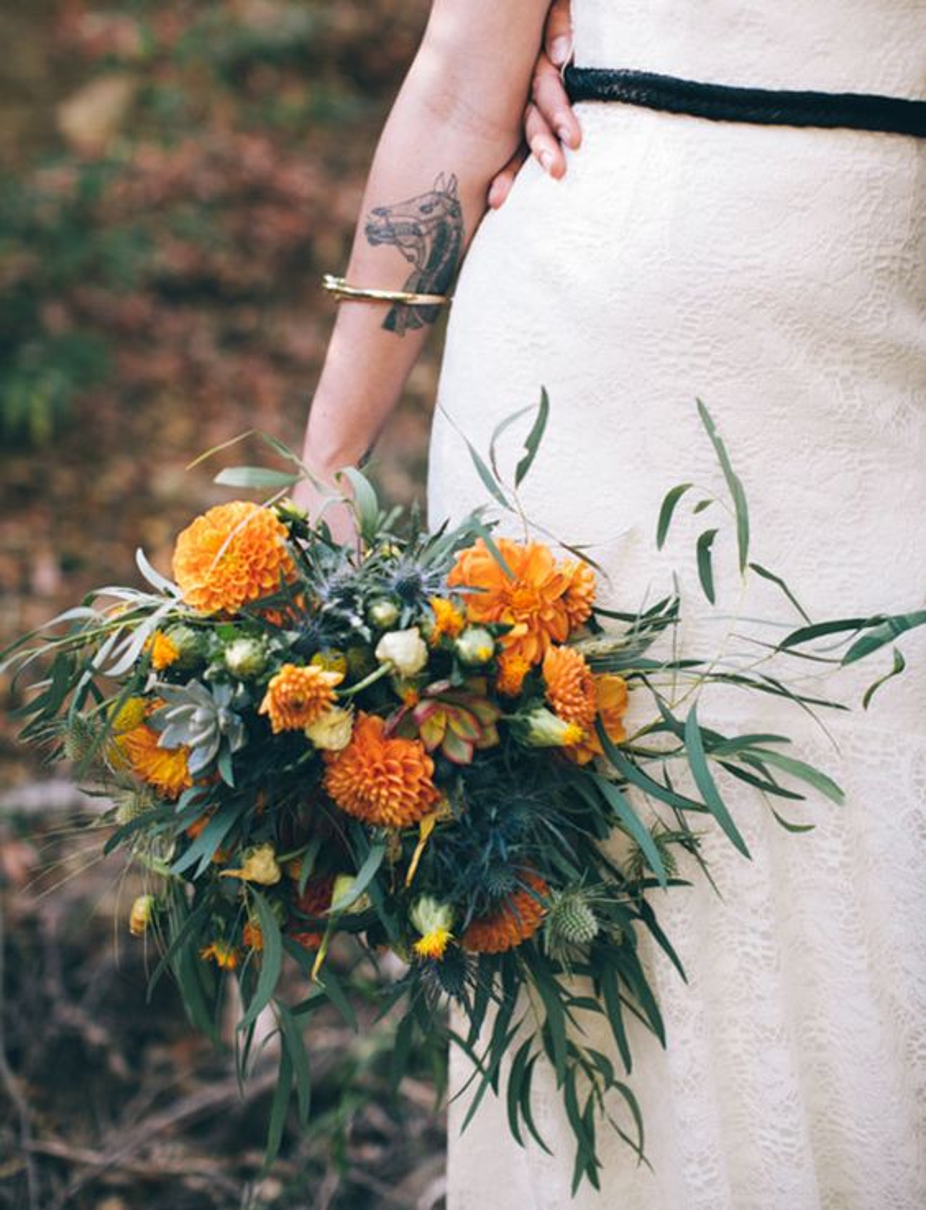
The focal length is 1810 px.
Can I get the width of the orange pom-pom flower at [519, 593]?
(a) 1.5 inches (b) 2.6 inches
(b)
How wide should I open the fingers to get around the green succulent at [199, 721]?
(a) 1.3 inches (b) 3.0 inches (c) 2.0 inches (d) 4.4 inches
(c)
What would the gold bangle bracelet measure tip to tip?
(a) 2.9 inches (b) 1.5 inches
(a)
